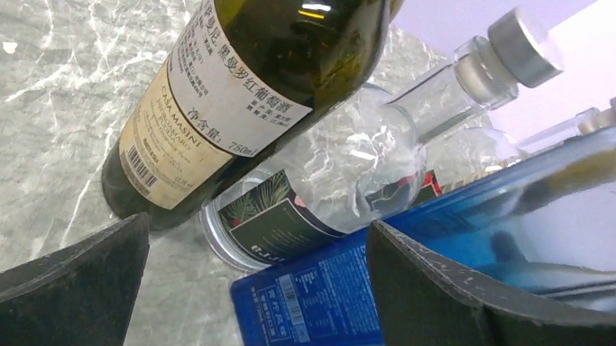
I need to move sideways to line up with the dark green wine bottle @ column 274, row 55, and the move is 6 millimetres to the right.
To line the gripper up with the labelled bottle @ column 341, row 180, it needs to move 44 millimetres to the right.
Projected onto the approach axis, the distance from the fingertips to the labelled bottle @ column 341, row 180 comes to 55 millimetres.
